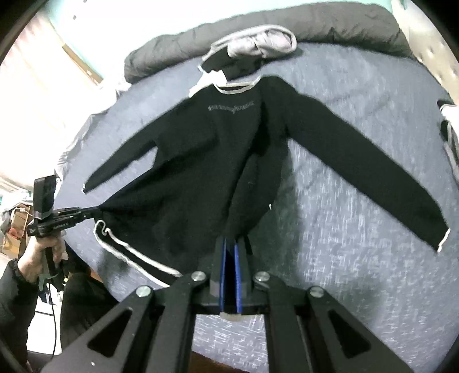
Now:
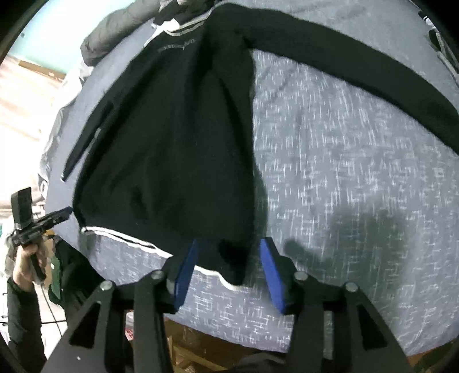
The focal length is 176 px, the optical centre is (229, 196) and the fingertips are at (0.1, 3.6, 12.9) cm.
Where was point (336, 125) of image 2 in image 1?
[340, 228]
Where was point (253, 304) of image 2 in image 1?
[260, 340]
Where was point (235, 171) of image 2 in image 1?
[264, 246]
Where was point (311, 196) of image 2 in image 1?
[313, 276]
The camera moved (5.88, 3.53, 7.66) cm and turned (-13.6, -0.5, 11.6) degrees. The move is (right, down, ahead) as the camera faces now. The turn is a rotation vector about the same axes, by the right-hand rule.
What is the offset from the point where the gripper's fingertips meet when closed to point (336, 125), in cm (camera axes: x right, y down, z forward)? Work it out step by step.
Match in image 1: (340, 228)
Lens distortion: too large to triangulate
Depth ≈ 15.5 cm
Right of the camera ≈ 11.7 cm
Down from the camera ≈ -7.8 cm
Offset = (right, down, depth) - fingertips = (11.7, -7.8, 15.5) - (0.1, 3.6, 12.9) = (11.6, -11.4, 2.6) cm
Between the fingers? no
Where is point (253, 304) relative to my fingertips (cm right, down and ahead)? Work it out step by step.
Match in image 1: (260, 340)
Lens distortion: too large to triangulate
Depth ≈ 15.5 cm
Right of the camera ≈ 2.4 cm
Down from the camera ≈ 11.0 cm
Offset = (right, down, depth) - fingertips = (2.4, 11.0, 15.5) - (0.1, 3.6, 12.9) = (2.3, 7.4, 2.6) cm
Between the fingers? no
